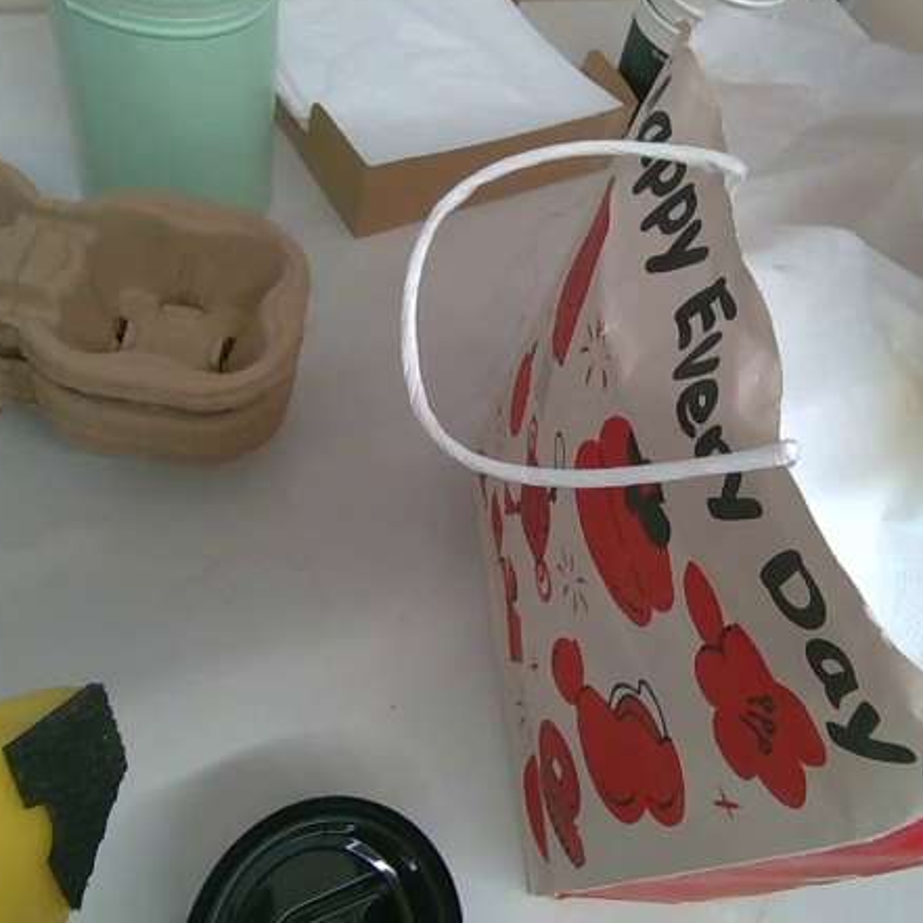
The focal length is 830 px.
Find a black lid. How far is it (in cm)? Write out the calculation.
Pixel: (329, 859)
Edges: (222, 860), (442, 860)
Span in pixels = 442 - 222 = 220 px
True span: about 7.4 cm
Depth = focal length * true span / span in pixels = 830 * 7.4 / 220 = 27.9 cm
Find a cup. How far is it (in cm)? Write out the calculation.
Pixel: (166, 65)
Edges: (63, 71), (272, 81)
Span in pixels = sqrt((272 - 63)^2 + (81 - 71)^2) = 209 px
True span: about 9.5 cm
Depth = focal length * true span / span in pixels = 830 * 9.5 / 209 = 37.7 cm
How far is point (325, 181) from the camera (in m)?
0.500
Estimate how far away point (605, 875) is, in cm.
26.7
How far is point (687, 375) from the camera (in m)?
0.190
